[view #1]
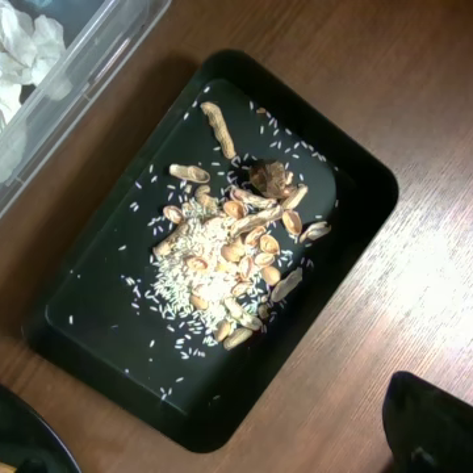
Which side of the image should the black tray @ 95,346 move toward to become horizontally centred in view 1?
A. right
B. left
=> A
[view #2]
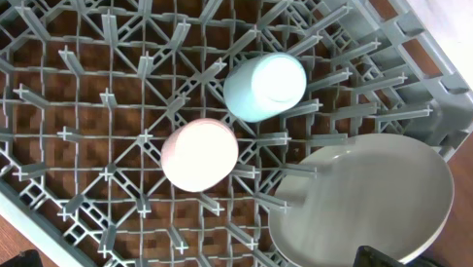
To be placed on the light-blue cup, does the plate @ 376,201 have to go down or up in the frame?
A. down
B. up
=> B
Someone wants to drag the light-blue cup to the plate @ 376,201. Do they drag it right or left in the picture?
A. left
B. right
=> B
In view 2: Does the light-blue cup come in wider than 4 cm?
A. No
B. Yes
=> B
